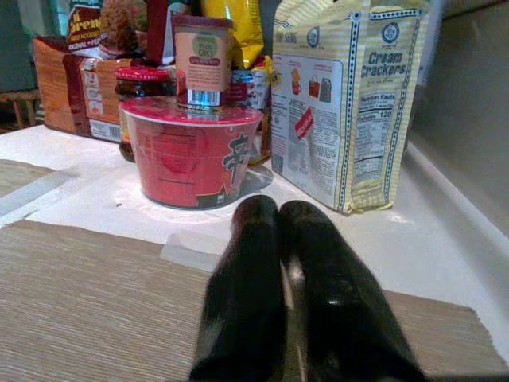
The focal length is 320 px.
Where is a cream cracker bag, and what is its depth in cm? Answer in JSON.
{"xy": [350, 103], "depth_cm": 26.9}
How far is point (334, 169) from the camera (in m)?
0.303
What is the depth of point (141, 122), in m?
0.268
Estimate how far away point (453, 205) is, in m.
0.302
